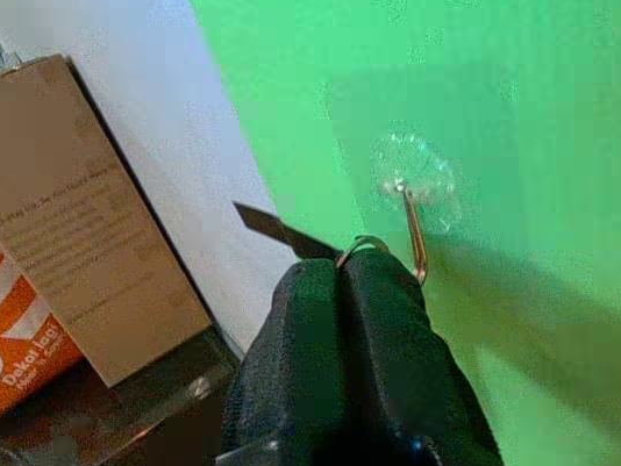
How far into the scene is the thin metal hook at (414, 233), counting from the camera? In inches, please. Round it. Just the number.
4
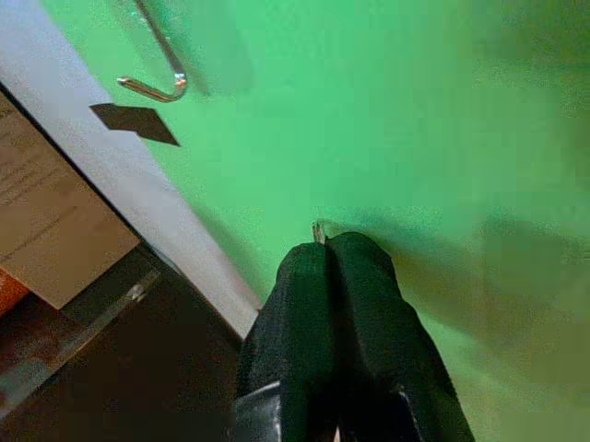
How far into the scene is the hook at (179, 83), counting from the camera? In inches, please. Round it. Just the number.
4
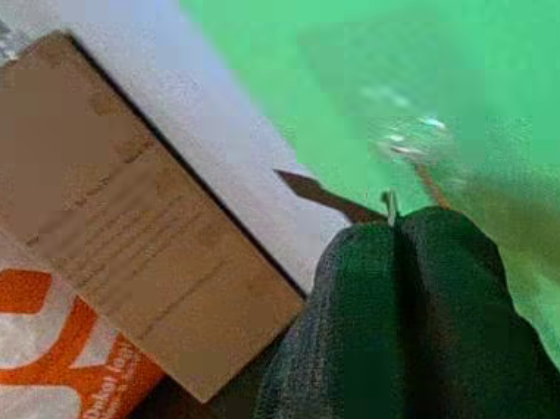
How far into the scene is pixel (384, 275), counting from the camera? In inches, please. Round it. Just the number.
3
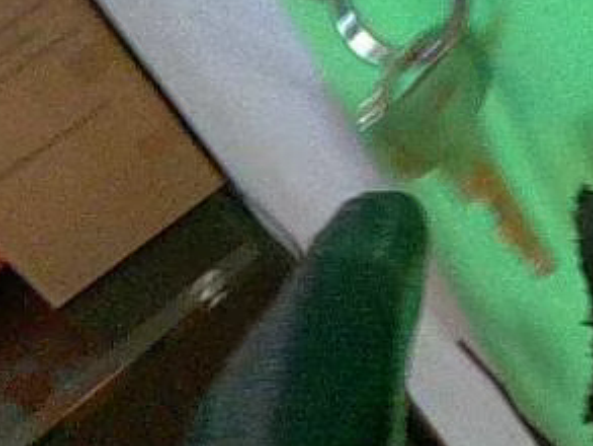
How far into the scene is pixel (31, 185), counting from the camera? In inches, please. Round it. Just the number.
24
